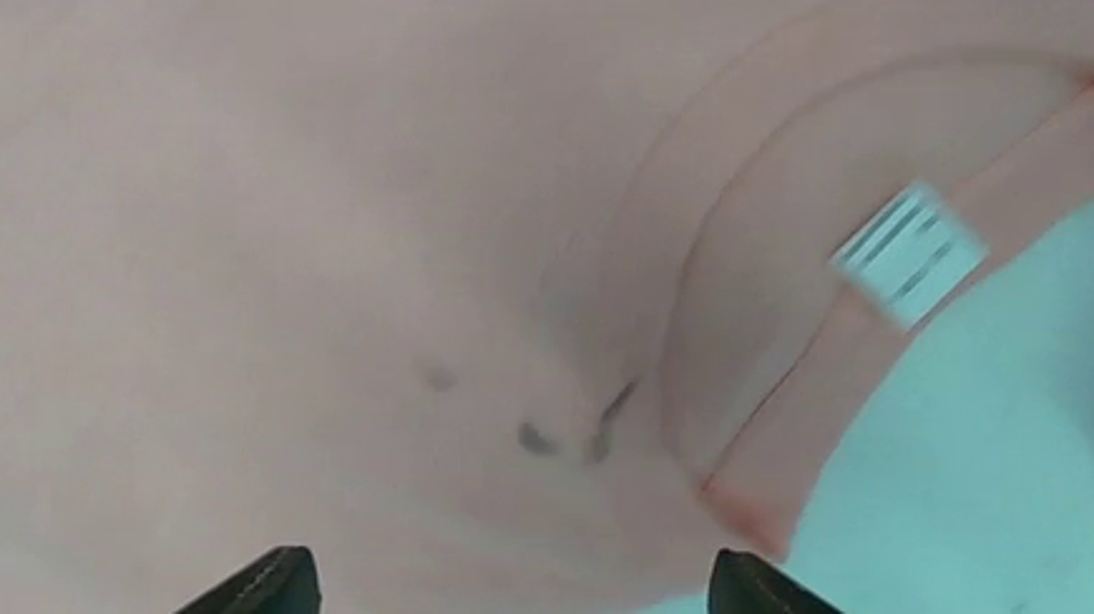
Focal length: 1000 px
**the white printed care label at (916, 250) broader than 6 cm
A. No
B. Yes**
A

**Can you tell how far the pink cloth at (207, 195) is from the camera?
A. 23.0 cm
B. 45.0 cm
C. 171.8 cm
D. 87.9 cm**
A

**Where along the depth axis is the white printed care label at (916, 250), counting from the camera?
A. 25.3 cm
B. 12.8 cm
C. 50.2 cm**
A

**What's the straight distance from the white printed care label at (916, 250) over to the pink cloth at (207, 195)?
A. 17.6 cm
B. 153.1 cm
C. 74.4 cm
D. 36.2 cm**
A

